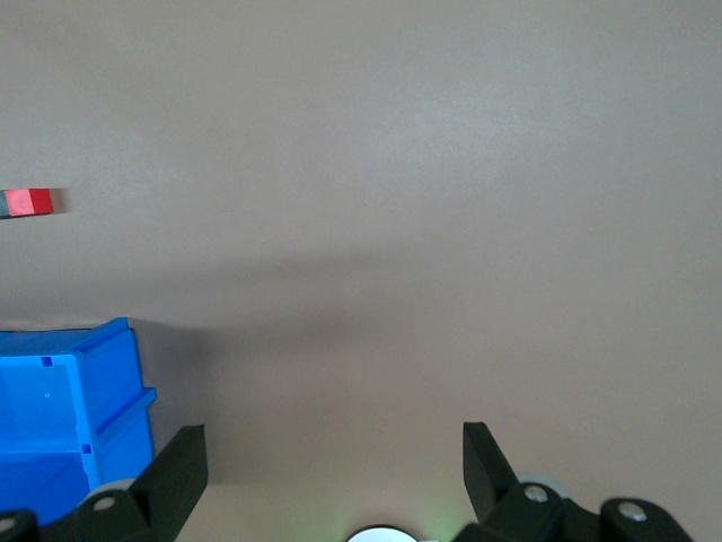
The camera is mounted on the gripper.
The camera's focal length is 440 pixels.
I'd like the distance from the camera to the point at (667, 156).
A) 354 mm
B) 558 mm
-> B) 558 mm
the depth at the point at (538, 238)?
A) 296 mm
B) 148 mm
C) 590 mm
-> C) 590 mm
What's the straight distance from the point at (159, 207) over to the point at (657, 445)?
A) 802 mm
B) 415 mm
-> A) 802 mm
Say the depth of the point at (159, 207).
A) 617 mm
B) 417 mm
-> A) 617 mm
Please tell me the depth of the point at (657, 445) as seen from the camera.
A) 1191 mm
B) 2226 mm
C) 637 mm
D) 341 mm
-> C) 637 mm
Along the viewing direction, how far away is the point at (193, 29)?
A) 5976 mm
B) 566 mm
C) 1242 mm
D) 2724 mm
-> B) 566 mm
